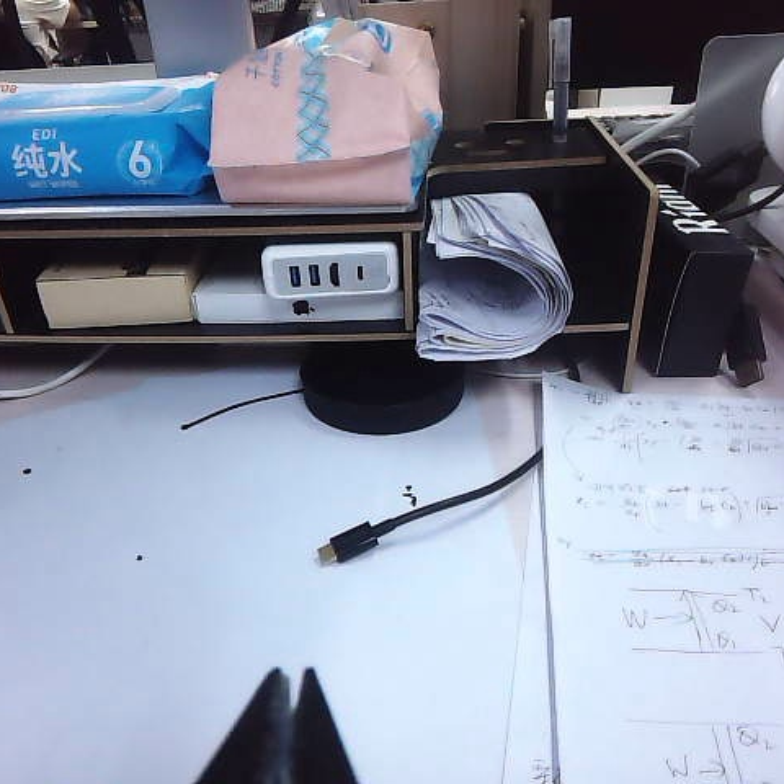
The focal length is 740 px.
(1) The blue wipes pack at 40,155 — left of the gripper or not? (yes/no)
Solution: Yes
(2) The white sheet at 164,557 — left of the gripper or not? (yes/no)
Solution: Yes
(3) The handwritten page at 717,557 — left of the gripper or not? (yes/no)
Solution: No
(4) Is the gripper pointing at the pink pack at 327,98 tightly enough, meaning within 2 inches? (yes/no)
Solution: Yes
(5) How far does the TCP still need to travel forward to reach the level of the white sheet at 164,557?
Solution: 7.2 inches
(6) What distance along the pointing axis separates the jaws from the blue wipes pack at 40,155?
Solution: 13.6 inches
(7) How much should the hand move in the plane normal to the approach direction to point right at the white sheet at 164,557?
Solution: Left by 3.4 inches; down by 6.3 inches
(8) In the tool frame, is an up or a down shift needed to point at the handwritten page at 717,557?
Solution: Down
